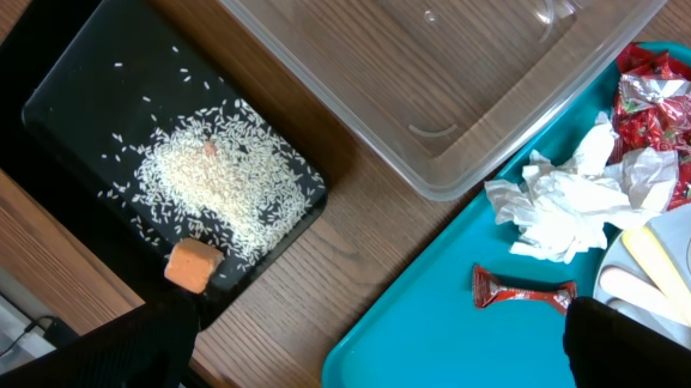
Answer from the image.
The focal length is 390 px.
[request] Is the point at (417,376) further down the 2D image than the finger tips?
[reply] yes
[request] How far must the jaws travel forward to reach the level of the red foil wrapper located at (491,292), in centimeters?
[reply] 16.3 cm
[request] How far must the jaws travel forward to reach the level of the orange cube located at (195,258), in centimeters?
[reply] 19.2 cm
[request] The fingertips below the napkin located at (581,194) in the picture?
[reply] yes
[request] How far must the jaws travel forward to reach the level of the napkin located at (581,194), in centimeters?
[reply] 16.4 cm
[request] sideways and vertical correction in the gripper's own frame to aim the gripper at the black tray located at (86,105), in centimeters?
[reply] 26.0 cm to the left; 2.4 cm down
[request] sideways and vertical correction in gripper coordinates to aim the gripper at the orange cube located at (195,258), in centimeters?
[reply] 15.7 cm to the left; 13.7 cm down
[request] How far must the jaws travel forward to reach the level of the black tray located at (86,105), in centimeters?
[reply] 26.0 cm
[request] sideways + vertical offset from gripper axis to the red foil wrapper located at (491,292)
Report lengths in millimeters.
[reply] 87 mm to the right; 147 mm down
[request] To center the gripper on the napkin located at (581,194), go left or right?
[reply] right
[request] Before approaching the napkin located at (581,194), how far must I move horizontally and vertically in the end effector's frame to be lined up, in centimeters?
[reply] 13.9 cm to the right; 5.9 cm down
